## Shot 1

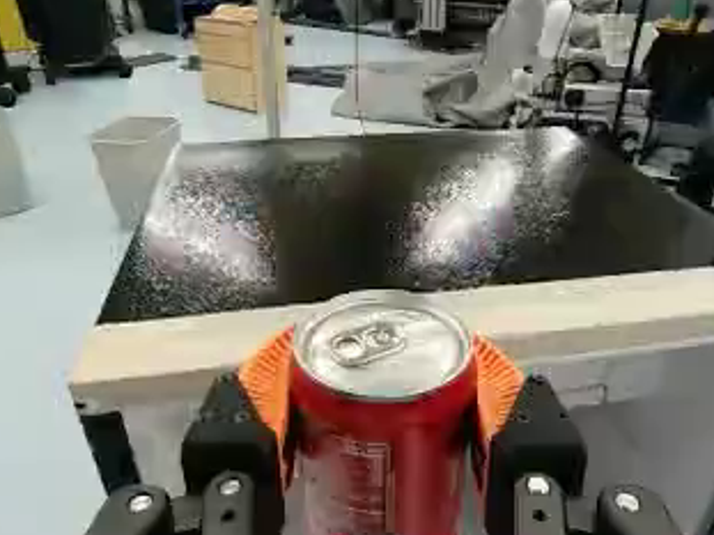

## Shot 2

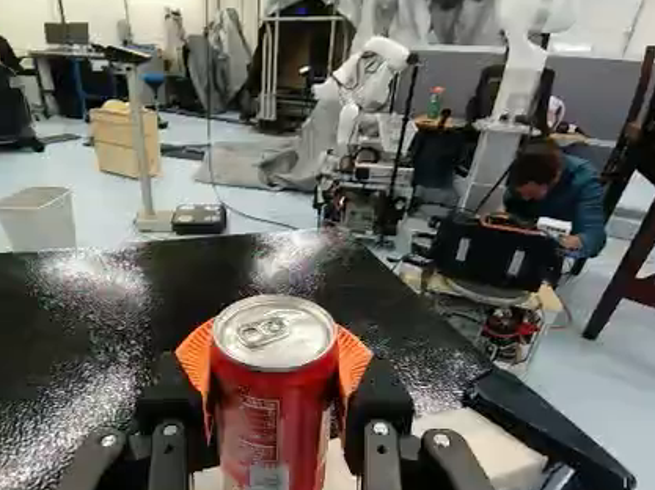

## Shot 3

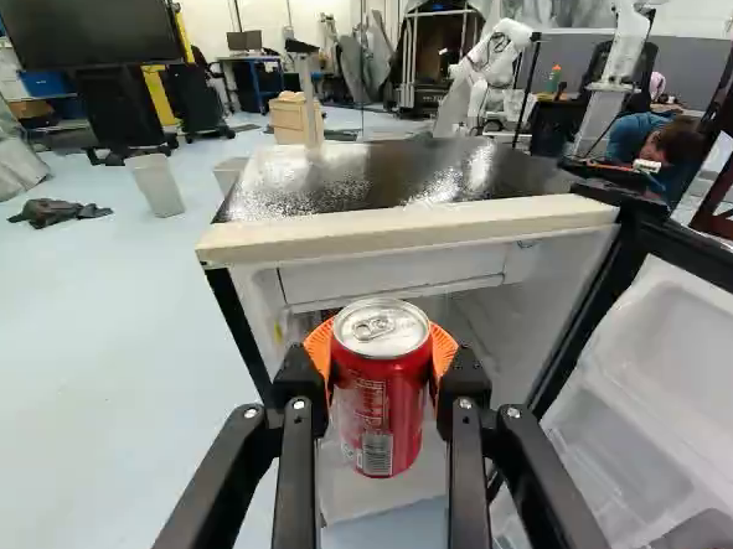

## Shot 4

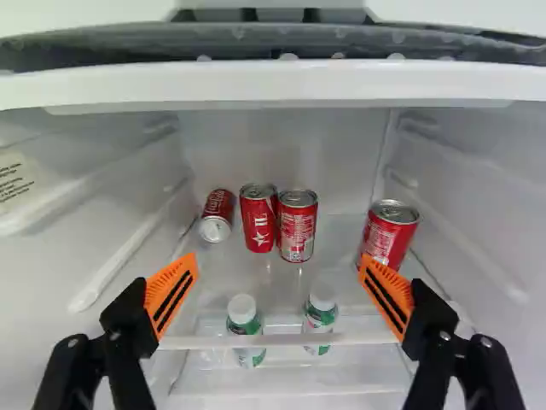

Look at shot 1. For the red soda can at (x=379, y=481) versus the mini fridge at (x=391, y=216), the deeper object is the mini fridge.
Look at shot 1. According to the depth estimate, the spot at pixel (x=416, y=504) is 160 millimeters from the camera.
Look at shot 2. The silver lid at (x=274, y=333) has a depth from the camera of 162 millimeters.
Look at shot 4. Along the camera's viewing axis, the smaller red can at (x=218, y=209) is 348 millimeters out.
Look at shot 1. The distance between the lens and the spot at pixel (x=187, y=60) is 5269 millimeters.
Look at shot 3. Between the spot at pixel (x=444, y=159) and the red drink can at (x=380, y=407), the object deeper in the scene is the spot at pixel (x=444, y=159).
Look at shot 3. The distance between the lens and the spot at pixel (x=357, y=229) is 288 millimeters.
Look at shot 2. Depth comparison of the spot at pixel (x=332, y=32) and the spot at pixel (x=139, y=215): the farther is the spot at pixel (x=332, y=32).
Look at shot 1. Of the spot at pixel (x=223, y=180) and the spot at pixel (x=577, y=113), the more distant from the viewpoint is the spot at pixel (x=577, y=113).
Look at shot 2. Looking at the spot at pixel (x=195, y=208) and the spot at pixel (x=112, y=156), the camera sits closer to the spot at pixel (x=195, y=208).
